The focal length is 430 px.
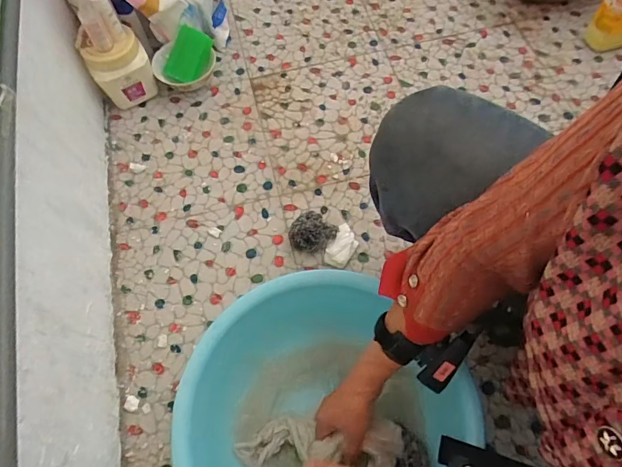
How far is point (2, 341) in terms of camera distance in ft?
1.21

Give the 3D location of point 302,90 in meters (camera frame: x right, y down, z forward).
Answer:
(-0.017, -0.293, 0.874)

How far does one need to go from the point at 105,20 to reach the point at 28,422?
0.64 m

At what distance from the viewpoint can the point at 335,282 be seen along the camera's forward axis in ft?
1.93

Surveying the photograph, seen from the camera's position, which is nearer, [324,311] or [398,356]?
[398,356]

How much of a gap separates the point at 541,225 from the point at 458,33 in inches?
30.93

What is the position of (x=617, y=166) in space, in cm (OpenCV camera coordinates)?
(14.4, -3.2, 20.0)

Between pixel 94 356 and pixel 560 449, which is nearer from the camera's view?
pixel 560 449

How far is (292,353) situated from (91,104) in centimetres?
60.7

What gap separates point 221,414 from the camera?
59.0 cm

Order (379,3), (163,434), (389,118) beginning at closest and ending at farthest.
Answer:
(389,118) → (163,434) → (379,3)

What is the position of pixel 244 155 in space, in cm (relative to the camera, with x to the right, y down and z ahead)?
(-12.7, -14.8, 81.2)

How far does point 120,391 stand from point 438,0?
1007 millimetres

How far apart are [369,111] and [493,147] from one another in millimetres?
486

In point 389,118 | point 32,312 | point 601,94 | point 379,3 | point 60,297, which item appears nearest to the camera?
point 389,118

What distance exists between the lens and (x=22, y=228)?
0.51 metres

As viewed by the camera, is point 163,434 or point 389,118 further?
point 163,434

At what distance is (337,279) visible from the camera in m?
0.59

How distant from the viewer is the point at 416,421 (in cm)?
56.9

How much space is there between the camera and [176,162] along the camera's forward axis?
32.12 inches

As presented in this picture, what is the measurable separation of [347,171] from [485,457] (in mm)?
498

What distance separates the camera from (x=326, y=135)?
2.699ft

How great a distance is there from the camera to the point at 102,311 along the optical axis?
640 millimetres
